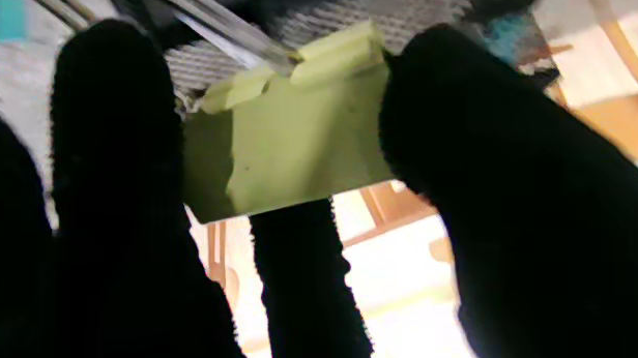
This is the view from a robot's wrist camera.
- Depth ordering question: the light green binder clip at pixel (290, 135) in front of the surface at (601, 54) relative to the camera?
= Yep.
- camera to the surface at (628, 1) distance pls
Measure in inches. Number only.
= 17.9
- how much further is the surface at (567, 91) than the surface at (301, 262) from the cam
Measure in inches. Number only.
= 13.5
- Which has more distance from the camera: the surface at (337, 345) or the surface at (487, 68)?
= surface at (337, 345)
